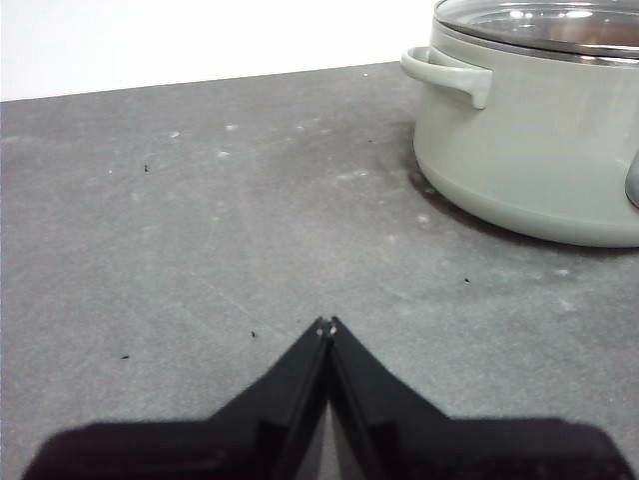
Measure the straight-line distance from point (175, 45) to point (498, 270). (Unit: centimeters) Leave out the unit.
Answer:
56.2
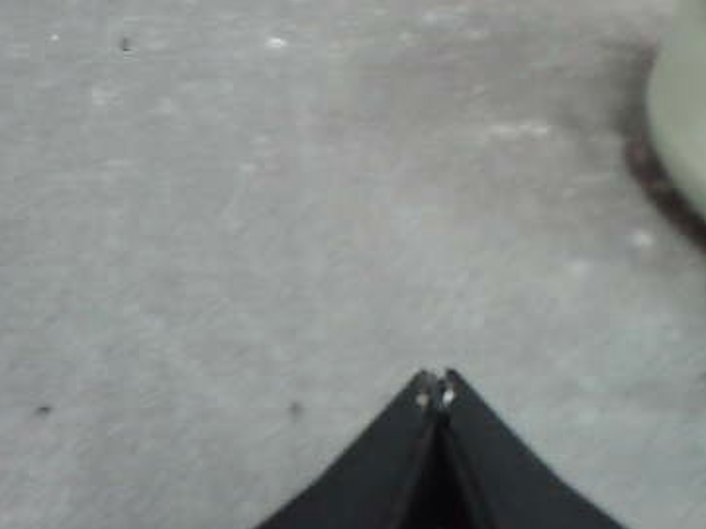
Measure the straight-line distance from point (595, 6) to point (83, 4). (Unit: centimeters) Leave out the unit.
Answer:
31.5
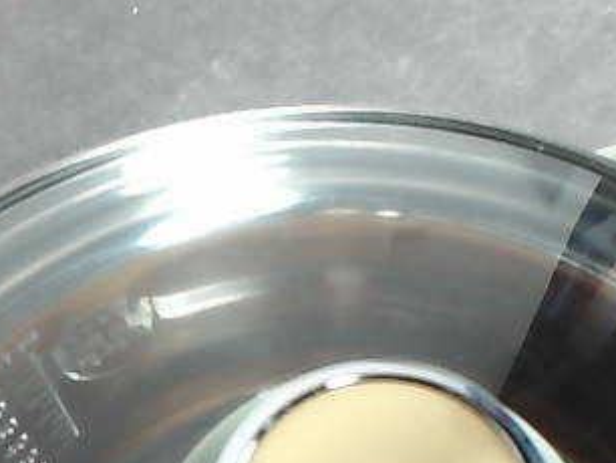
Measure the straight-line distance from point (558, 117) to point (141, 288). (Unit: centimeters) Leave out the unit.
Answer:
25.9
